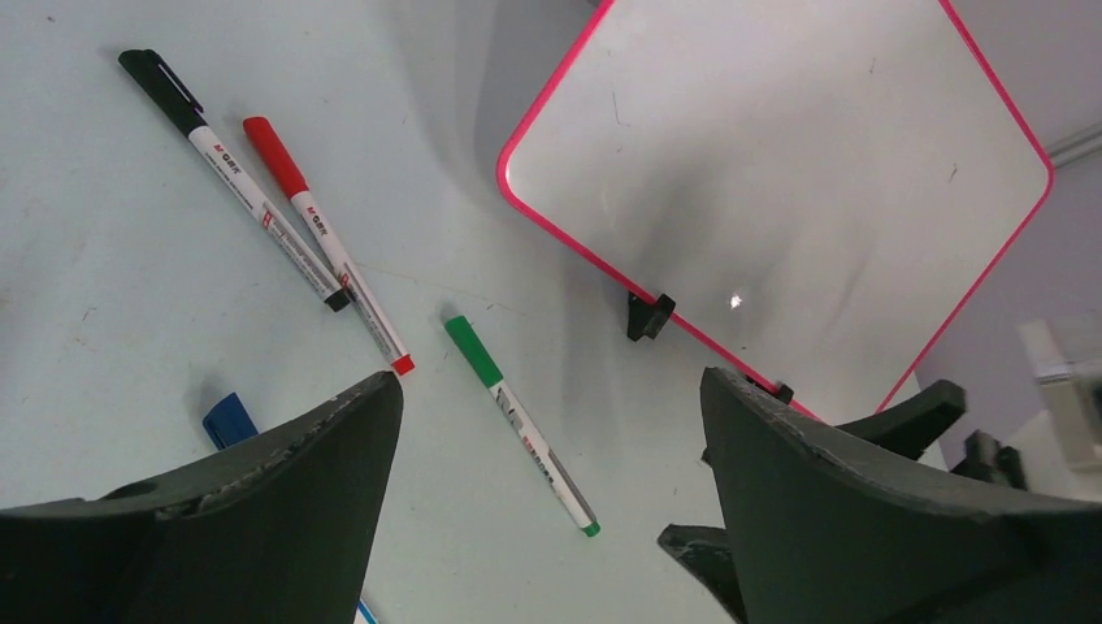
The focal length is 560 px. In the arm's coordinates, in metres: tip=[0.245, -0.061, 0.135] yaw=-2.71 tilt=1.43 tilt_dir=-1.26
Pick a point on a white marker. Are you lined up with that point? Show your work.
White marker: pixel (261, 135)
Going straight down, the gripper lands at: (356, 477)
Error right in the picture ≈ -0.076 m
Error up in the picture ≈ 0.147 m
Picture right, in the arm's axes = (cos(yaw), sin(yaw)) = (cos(-2.71), sin(-2.71)) = (-0.908, -0.418)
Picture up, in the arm's axes = (-sin(yaw), cos(yaw)) = (0.418, -0.908)
Move = error right * picture right + error up * picture up = -0.076 * (-0.908, -0.418) + 0.147 * (0.418, -0.908) = (0.130, -0.102) m
New position = tip + move = (0.245, -0.061) + (0.130, -0.102) = (0.375, -0.163) m
Distance to move = sqrt(0.130^2 + (-0.102)^2) = 0.165 m
Lined up (within 0.02 m)? 0.165 >= 0.02, so no
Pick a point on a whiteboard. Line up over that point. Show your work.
Whiteboard: pixel (775, 152)
Going straight down, the gripper lands at: (356, 477)
Error right in the picture ≈ 0.214 m
Error up in the picture ≈ 0.234 m
Picture right, in the arm's axes = (cos(yaw), sin(yaw)) = (cos(-2.71), sin(-2.71)) = (-0.908, -0.418)
Picture up, in the arm's axes = (-sin(yaw), cos(yaw)) = (0.418, -0.908)
Move = error right * picture right + error up * picture up = 0.214 * (-0.908, -0.418) + 0.234 * (0.418, -0.908) = (-0.097, -0.302) m
New position = tip + move = (0.245, -0.061) + (-0.097, -0.302) = (0.148, -0.363) m
Distance to move = sqrt((-0.097)^2 + (-0.302)^2) = 0.317 m
Already lined up (within 0.02 m)? 0.317 >= 0.02, so no
